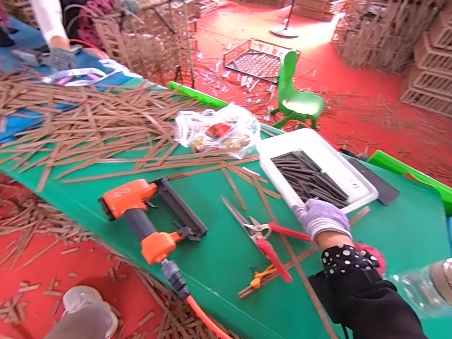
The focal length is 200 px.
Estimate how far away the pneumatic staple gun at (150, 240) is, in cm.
44.0
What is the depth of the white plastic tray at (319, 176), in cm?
54.4
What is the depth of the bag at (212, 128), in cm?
61.7
